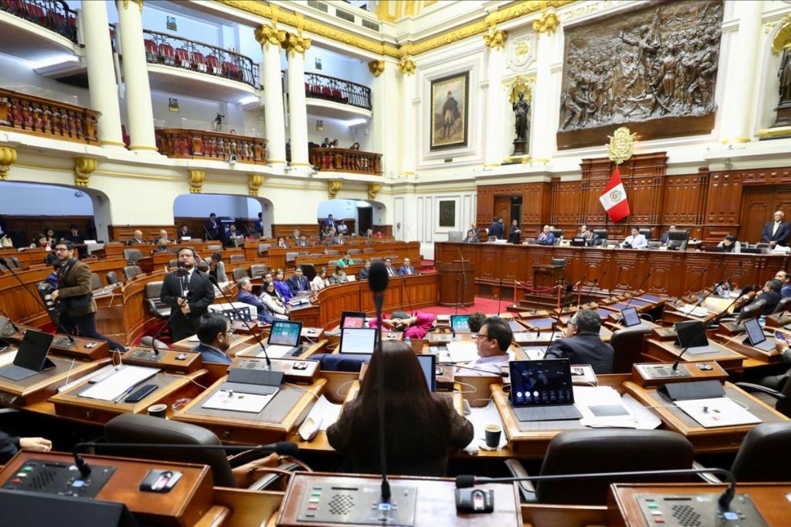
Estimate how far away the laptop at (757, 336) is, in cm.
331.4
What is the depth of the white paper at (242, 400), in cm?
206.4
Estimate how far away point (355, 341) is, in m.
3.010
